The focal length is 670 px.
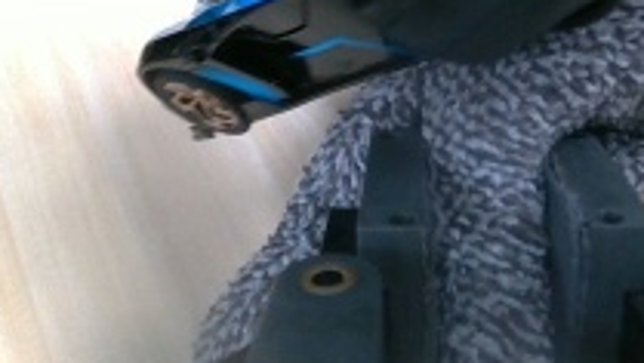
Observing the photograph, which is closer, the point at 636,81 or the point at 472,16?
the point at 472,16

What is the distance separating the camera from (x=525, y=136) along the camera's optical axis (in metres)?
0.09

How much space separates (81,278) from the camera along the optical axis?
21.6 cm

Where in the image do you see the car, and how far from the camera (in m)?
[260, 56], 0.127 m

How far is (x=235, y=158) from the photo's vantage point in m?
0.21

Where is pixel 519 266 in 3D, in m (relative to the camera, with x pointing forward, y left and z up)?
(0.087, -0.026, -0.011)

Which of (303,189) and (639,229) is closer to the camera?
(639,229)

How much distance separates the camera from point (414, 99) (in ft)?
0.33

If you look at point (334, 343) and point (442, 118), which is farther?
point (442, 118)

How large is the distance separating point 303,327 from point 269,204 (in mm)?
135

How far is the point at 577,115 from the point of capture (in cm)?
9.0

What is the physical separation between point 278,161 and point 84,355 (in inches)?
3.02

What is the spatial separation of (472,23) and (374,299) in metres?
0.03

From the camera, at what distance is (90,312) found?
208 millimetres

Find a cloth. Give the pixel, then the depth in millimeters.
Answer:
(485, 229), 89 millimeters

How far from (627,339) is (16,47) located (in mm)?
266

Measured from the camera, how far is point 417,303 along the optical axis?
0.08 meters

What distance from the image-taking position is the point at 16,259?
9.02 inches

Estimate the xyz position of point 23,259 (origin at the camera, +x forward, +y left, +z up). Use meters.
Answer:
(0.228, 0.093, -0.024)
